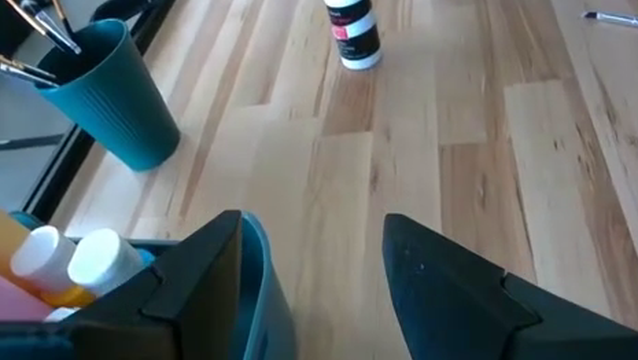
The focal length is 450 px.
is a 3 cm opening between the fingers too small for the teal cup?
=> yep
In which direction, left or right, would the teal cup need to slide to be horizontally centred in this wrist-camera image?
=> right
